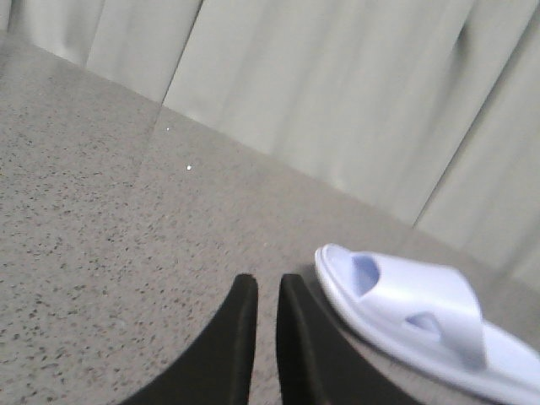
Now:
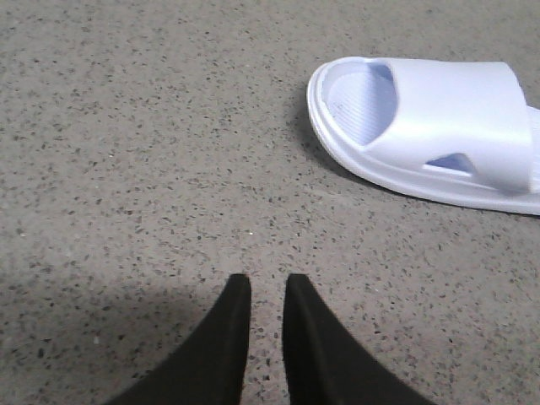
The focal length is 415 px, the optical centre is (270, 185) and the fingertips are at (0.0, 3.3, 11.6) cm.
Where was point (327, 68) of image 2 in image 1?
[328, 246]
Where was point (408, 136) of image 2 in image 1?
[390, 296]
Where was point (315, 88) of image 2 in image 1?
[321, 253]
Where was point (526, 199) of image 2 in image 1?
[484, 377]
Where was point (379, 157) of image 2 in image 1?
[369, 307]
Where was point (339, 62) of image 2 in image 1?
[335, 246]
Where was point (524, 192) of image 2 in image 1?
[482, 368]
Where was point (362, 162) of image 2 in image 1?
[357, 312]
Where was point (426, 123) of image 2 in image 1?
[402, 288]
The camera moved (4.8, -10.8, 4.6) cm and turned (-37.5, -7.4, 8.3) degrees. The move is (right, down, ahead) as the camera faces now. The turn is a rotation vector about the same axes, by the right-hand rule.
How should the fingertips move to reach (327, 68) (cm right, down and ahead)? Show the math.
Same point in image 1: (328, 246)
Lens distortion: small
Corrected for the turn = (328, 246) rotated by (37.5, 7.4, -8.3) degrees = (385, -65)
Disparity in y = -65 − 68 = -133 px
Pixels from centre = -65 − 185 = -250 px
Depth = (focal length × move down − pixels from centre × move ahead) / disparity = (415 × (-10.8) − (-250) × 4.6) / (-133) = (-4482 − (-1150)) / (-133) = -3332 / (-133) = 25.1 cm
Right of the camera = (x − centre x) × depth / focal length = (327 − 270) × 25.1 / 415 = 3.4 cm
Down from the camera = (y − centre y) × depth / focal length = (68 − 185) × 25.1 / 415 = -7.1 cm
Offset = (right, down, depth) − fingertips = (3.4, -7.1, 25.1) − (0.0, 3.3, 11.6) = (3.4, -10.4, 13.5) cm
Between the fingers? no
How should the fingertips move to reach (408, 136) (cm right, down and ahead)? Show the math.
Same point in image 1: (390, 296)
Lens distortion: small
Corrected for the turn = (390, 296) rotated by (37.5, 7.4, -8.3) degrees = (457, -14)
Disparity in y = -14 − 136 = -150 px
Pixels from centre = -14 − 185 = -199 px
Depth = (focal length × move down − pixels from centre × move ahead) / disparity = (415 × (-10.8) − (-199) × 4.6) / (-150) = (-4482 − (-915.4)) / (-150) = -3566.6 / (-150) = 23.8 cm
Right of the camera = (x − centre x) × depth / focal length = (408 − 270) × 23.8 / 415 = 7.9 cm
Down from the camera = (y − centre y) × depth / focal length = (136 − 185) × 23.8 / 415 = -2.8 cm
Offset = (right, down, depth) − fingertips = (7.9, -2.8, 23.8) − (0.0, 3.3, 11.6) = (7.9, -6.1, 12.2) cm
Between the fingers? no
